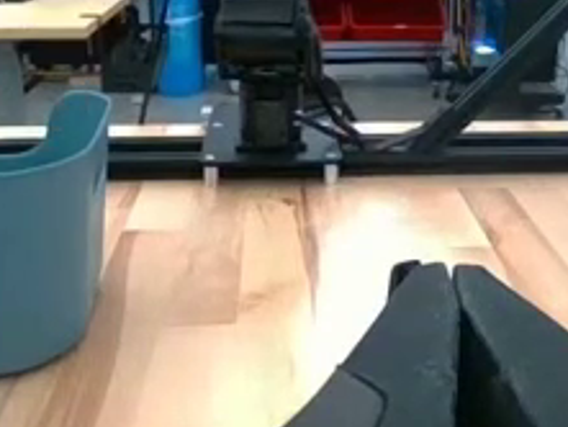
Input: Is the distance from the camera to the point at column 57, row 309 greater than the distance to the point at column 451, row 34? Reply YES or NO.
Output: NO.
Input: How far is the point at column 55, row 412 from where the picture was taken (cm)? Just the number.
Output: 43.7
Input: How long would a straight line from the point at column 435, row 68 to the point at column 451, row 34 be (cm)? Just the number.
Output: 20.7
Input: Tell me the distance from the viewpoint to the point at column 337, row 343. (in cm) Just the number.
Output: 49.1
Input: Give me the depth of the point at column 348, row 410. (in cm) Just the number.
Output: 6.9
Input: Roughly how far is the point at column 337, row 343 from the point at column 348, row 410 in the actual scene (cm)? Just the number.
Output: 42.7
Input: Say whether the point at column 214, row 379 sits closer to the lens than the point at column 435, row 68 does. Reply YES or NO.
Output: YES.
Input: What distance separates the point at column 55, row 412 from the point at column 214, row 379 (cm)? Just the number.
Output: 8.1
